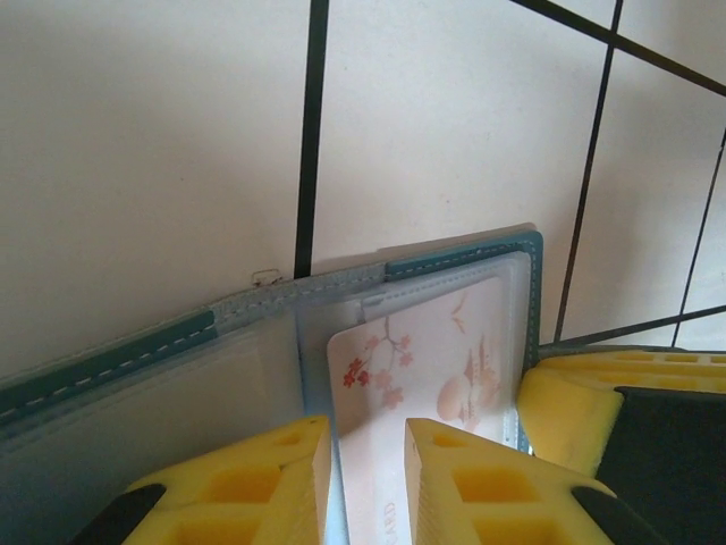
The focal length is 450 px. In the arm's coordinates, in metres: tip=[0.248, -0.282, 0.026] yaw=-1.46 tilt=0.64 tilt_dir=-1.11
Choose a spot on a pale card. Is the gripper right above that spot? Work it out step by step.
Pale card: at (425, 370)
Spot straight below the gripper: (349, 423)
Error right in the image ≈ 0.024 m
Error up in the image ≈ 0.005 m
Image right, in the arm's axes = (cos(yaw), sin(yaw)) = (cos(-1.46), sin(-1.46)) = (0.111, -0.994)
Image up, in the arm's axes = (-sin(yaw), cos(yaw)) = (0.994, 0.111)
Move = error right · image right + error up · image up = 0.024 · (0.111, -0.994) + 0.005 · (0.994, 0.111) = (0.008, -0.023) m
Target = tip + move = (0.248, -0.282) + (0.008, -0.023) = (0.256, -0.305) m
Length of the move = √(0.008² + (-0.023)²) = 0.024 m
Lined up (within 0.02 m)? 0.024 ≥ 0.02, so no
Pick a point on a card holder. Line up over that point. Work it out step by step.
Card holder: at (454, 263)
Spot straight below the gripper: (349, 423)
Error right in the image ≈ 0.038 m
Error up in the image ≈ 0.029 m
Image right, in the arm's axes = (cos(yaw), sin(yaw)) = (cos(-1.46), sin(-1.46)) = (0.111, -0.994)
Image up, in the arm's axes = (-sin(yaw), cos(yaw)) = (0.994, 0.111)
Move = error right · image right + error up · image up = 0.038 · (0.111, -0.994) + 0.029 · (0.994, 0.111) = (0.033, -0.035) m
Target = tip + move = (0.248, -0.282) + (0.033, -0.035) = (0.281, -0.317) m
Length of the move = √(0.033² + (-0.035)²) = 0.048 m
Lined up already (within 0.02 m)? 0.048 ≥ 0.02, so no
